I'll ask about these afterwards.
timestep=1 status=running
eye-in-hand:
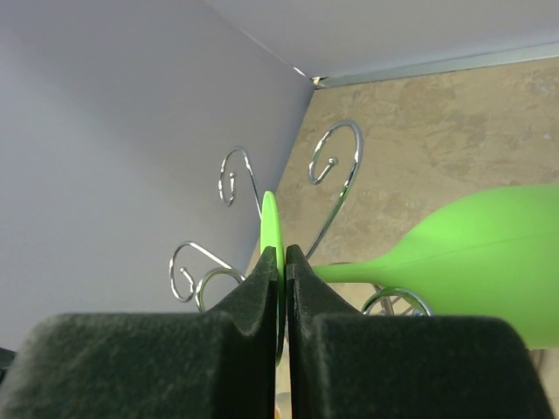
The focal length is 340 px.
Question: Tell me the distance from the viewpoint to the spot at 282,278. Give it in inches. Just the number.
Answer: 4.3

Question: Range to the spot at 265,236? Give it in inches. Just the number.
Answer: 6.4

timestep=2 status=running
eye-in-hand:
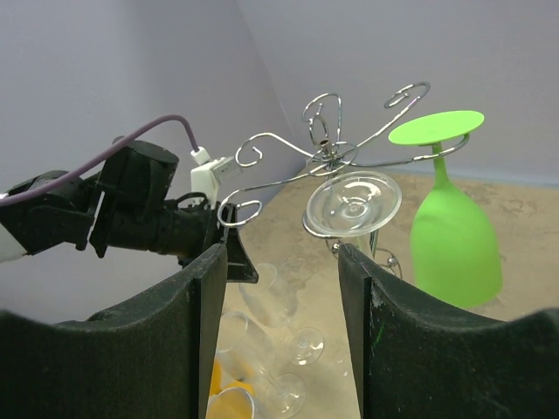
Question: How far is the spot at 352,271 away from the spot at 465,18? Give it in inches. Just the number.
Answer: 24.2

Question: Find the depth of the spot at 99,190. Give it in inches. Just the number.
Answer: 13.4

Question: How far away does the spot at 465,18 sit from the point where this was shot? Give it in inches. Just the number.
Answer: 21.8

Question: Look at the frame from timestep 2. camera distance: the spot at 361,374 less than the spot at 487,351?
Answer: no

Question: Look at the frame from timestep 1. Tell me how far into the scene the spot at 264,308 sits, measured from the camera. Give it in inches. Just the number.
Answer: 3.2

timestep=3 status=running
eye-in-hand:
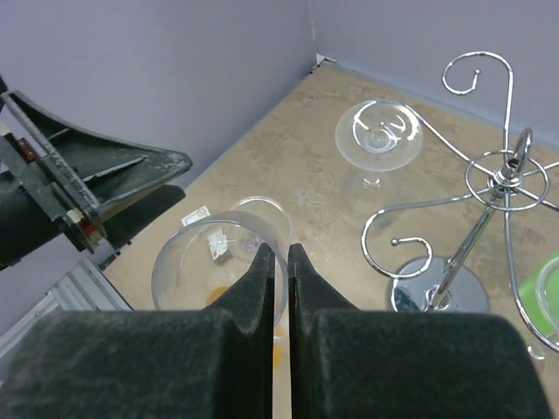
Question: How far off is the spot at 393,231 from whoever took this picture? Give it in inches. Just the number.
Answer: 23.7

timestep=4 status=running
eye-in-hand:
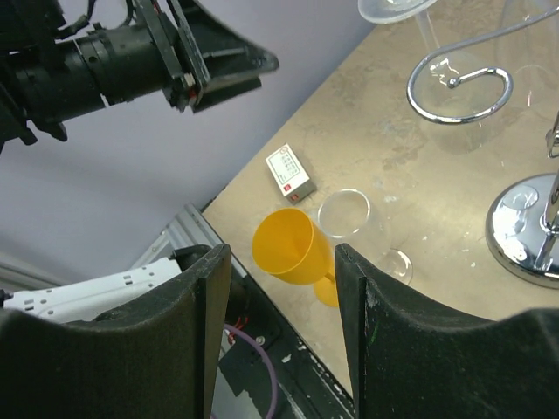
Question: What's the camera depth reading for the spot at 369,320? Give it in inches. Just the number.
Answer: 3.5

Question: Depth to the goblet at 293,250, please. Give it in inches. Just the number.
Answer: 18.3

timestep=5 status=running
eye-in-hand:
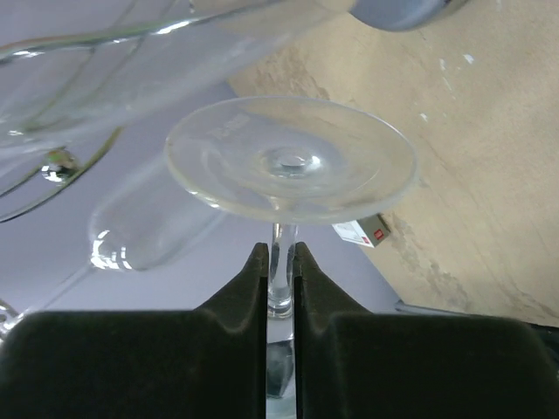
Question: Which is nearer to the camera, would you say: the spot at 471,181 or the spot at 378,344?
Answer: spot at 378,344

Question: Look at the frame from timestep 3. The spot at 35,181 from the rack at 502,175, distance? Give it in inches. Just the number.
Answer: 12.8

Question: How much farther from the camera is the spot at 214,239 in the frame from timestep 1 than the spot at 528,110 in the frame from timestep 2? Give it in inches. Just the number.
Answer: 9.3

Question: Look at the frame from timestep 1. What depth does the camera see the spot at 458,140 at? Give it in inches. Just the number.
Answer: 20.0

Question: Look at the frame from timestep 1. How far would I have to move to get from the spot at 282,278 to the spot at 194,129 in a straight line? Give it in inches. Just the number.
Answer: 27.2

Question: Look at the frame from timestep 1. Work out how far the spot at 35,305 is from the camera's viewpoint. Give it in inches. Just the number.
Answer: 25.3

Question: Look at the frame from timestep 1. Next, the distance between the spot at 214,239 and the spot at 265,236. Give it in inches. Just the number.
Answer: 26.6

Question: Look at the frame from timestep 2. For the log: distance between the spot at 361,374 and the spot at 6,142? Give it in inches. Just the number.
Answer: 29.7

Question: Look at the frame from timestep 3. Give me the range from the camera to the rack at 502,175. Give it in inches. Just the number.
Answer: 10.0

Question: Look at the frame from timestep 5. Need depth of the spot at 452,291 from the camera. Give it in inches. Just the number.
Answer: 17.8

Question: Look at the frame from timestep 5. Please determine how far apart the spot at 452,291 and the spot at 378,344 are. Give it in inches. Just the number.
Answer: 18.9

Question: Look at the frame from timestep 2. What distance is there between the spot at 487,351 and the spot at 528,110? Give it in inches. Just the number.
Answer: 27.2

